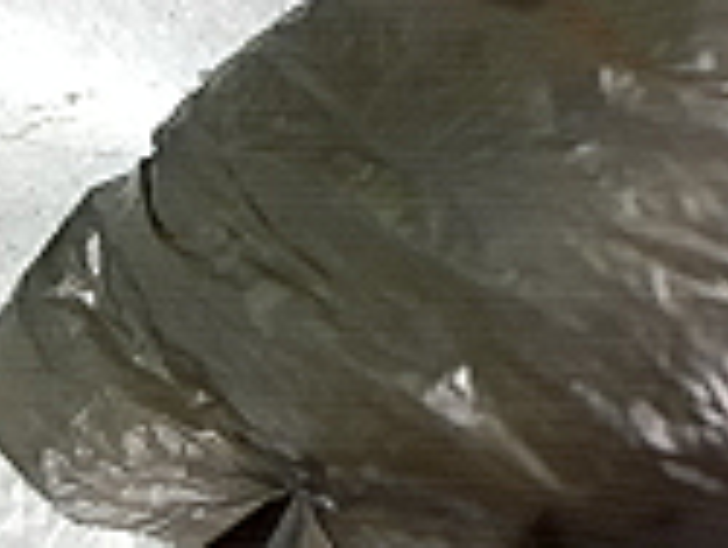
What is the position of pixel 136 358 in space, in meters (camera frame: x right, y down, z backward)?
(-0.060, 0.022, -0.141)

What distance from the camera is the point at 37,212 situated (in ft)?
0.61

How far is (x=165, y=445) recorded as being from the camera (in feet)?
0.45

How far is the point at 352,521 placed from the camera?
0.12 meters

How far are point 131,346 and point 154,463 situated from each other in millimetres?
31

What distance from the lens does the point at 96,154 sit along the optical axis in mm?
195

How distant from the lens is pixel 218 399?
0.417 feet

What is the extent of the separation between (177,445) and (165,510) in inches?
1.00

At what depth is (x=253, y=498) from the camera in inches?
5.27

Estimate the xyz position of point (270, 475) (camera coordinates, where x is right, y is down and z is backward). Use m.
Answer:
(-0.022, 0.048, -0.126)

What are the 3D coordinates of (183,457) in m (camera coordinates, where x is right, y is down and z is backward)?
(-0.046, 0.047, -0.135)

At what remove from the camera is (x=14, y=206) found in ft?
0.60

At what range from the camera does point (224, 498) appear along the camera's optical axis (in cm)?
13.7

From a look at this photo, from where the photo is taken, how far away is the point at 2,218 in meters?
0.18
